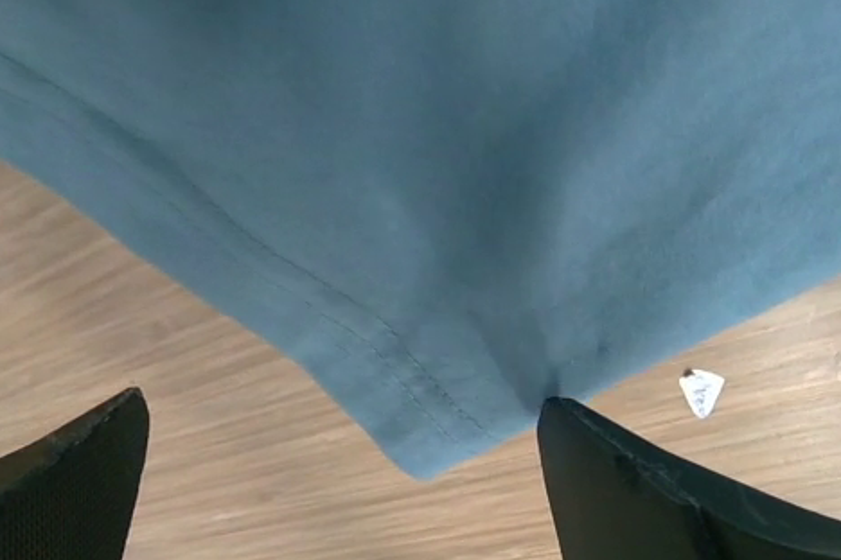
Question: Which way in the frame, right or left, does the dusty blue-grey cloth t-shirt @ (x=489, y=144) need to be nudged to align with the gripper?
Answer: Left.

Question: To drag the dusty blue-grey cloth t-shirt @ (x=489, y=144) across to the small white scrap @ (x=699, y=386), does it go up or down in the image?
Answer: Down.

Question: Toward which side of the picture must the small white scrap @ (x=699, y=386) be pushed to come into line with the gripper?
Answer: Left.

